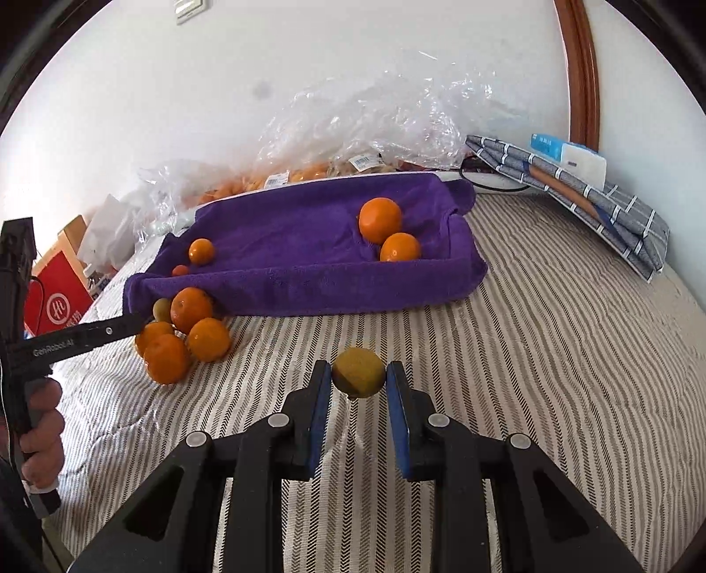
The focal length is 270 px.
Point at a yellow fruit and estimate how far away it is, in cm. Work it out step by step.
Position in the image: (358, 373)
Endpoints: (358, 347), (358, 398)
Size in pixels = 398 - 347 = 51 px
Actual size ~ 2.3 cm
Depth = focal length * actual size / size in pixels = 270 * 2.3 / 51 = 12.2 cm
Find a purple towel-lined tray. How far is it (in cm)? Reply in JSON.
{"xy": [308, 287], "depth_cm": 19.0}
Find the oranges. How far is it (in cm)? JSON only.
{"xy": [379, 220], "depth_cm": 22.9}
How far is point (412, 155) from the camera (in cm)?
34.2
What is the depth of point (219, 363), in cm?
18.1
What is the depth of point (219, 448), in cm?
6.4
